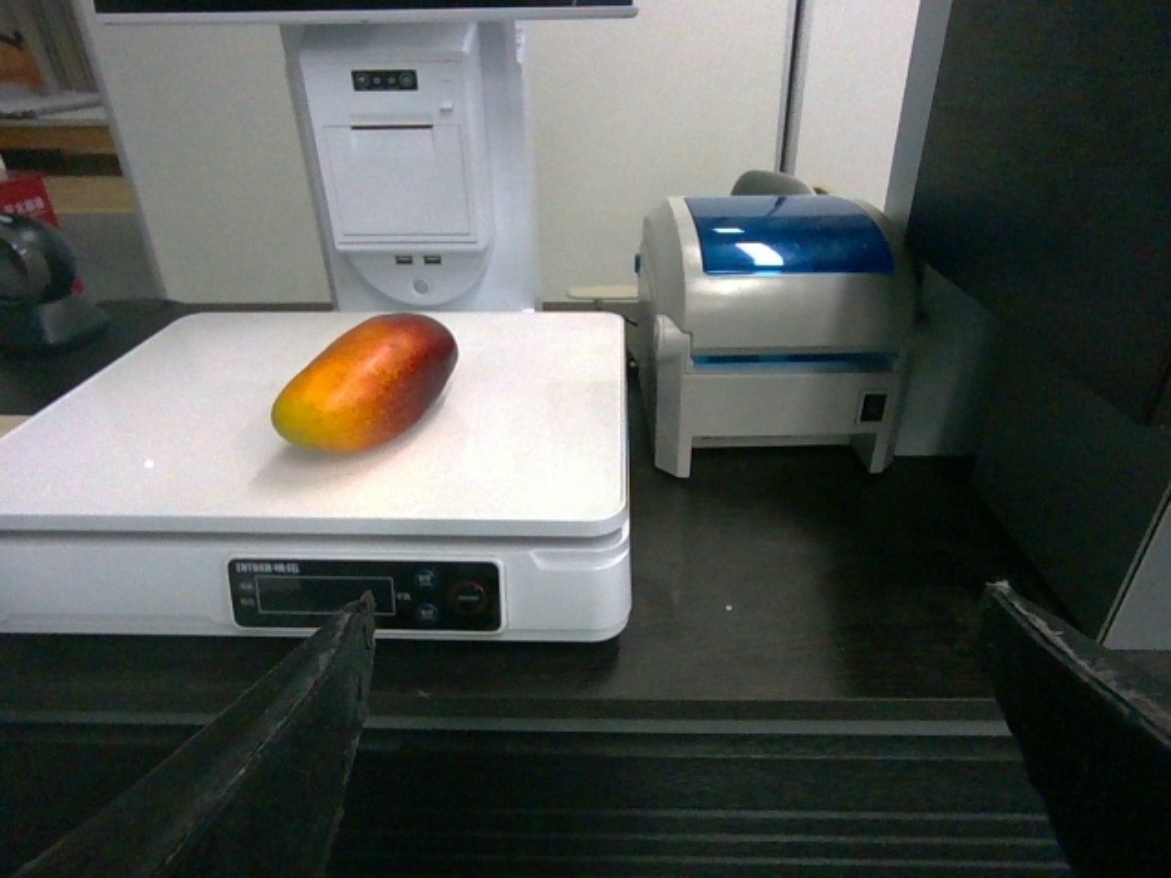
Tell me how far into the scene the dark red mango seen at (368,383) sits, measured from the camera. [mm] about 373 millimetres
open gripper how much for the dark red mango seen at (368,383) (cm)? about 5.9 centimetres
